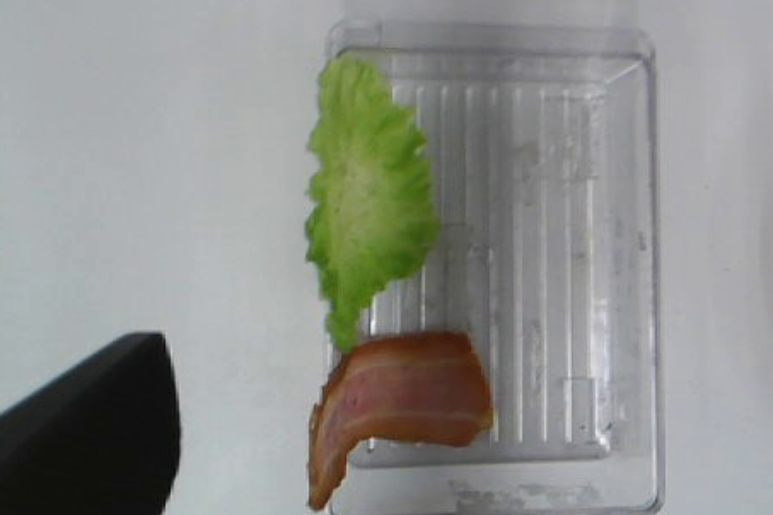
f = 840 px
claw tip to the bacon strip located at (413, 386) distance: 26 centimetres
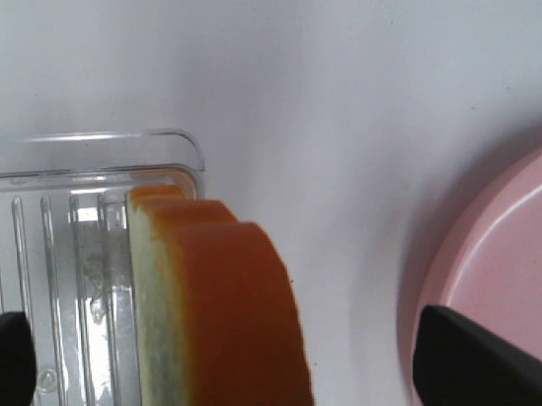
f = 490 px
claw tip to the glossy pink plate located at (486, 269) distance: 15 centimetres
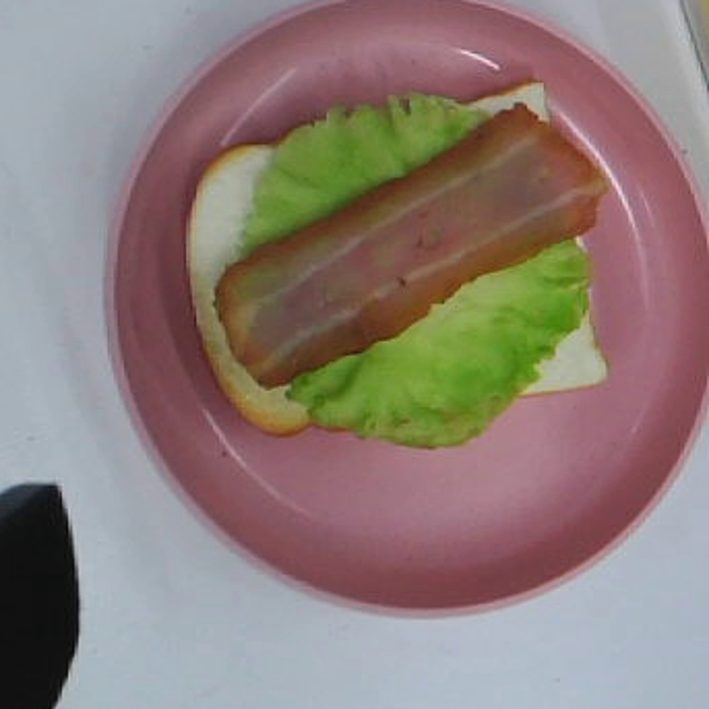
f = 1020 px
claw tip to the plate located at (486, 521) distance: 24 centimetres
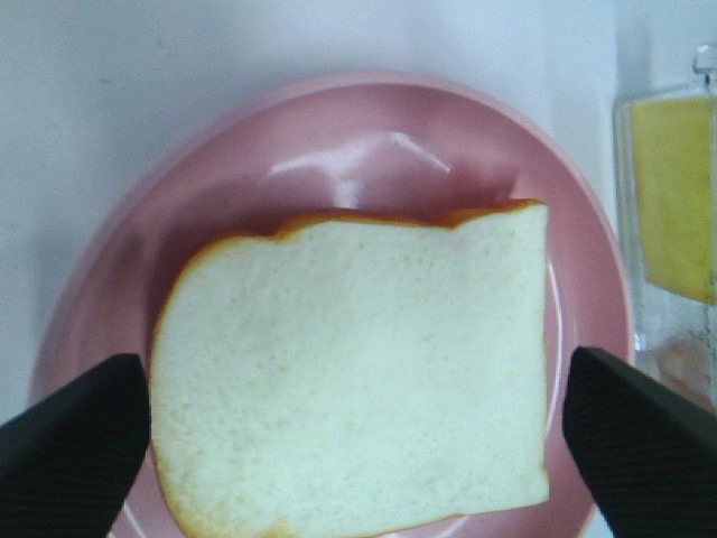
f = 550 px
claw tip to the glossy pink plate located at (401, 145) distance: 9 centimetres
